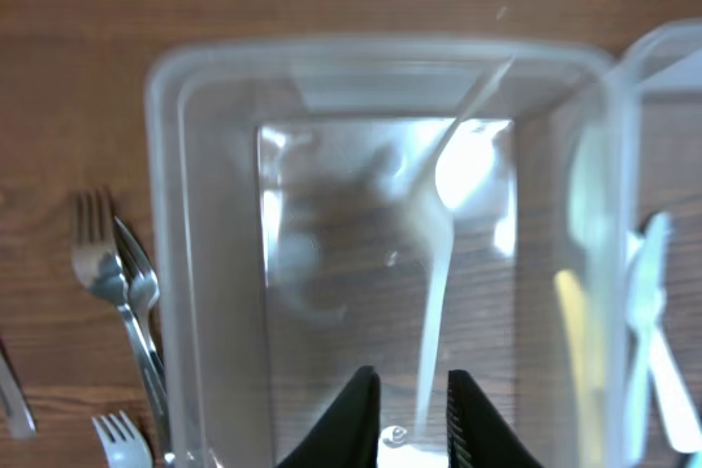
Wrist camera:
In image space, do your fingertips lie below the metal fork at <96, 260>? Yes.
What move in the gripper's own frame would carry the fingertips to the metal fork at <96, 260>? It's 19.4 cm to the left, 5.4 cm down and 15.1 cm forward in the gripper's frame.
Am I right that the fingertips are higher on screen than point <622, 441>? Yes.
